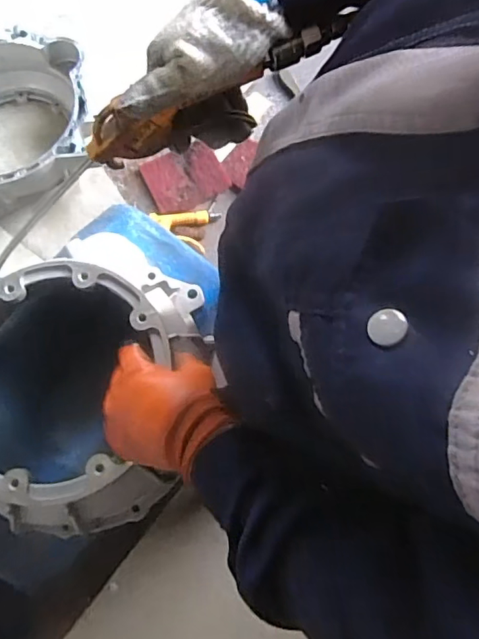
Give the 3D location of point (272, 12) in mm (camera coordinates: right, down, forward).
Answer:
(19, -193, 297)

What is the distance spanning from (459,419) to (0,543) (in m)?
0.640

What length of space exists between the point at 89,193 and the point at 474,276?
0.932 meters

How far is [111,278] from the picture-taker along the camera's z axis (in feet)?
1.862

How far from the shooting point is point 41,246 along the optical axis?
0.961 meters

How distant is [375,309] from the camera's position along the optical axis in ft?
0.632

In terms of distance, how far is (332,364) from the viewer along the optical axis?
0.201 meters

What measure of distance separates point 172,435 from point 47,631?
0.504 metres

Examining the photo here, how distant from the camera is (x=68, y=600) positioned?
801mm

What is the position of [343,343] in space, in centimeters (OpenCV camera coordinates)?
(3.8, 0.6, 19.8)

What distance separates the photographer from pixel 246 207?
1.082 ft

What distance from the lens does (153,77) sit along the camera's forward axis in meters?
0.318

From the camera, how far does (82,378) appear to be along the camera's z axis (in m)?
0.686

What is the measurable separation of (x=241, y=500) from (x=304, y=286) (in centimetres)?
21.3

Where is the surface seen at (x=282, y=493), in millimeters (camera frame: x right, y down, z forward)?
(27, 114, 380)

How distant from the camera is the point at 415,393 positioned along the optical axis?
174 millimetres

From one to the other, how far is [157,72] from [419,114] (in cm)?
20.7
